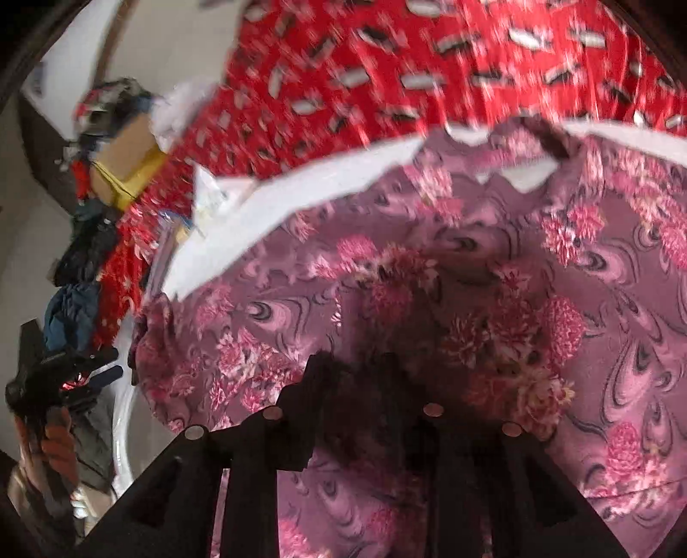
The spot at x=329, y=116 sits 30.3 centimetres from the camera.
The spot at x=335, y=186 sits 29.1 centimetres from the camera.
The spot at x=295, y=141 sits 35.2 centimetres from the camera.
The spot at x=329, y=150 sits 35.4 centimetres from the camera.
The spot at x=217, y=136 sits 37.3 centimetres from the camera.
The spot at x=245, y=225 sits 35.5 centimetres from the camera.
